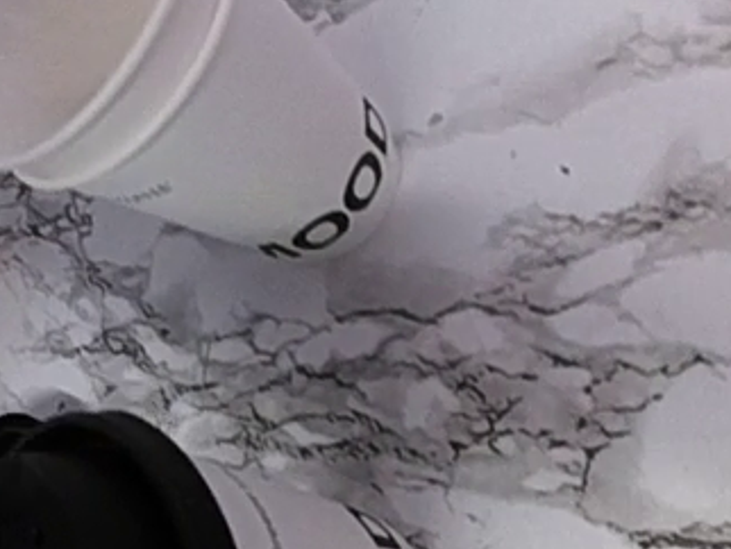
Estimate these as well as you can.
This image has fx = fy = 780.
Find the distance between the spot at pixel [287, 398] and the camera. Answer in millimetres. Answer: 266 mm
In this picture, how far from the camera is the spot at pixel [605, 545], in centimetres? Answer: 19.9 cm
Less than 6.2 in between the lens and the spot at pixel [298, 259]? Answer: No
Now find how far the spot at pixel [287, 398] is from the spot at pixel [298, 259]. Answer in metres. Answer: 0.049 m
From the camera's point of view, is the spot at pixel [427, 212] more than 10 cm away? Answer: Yes
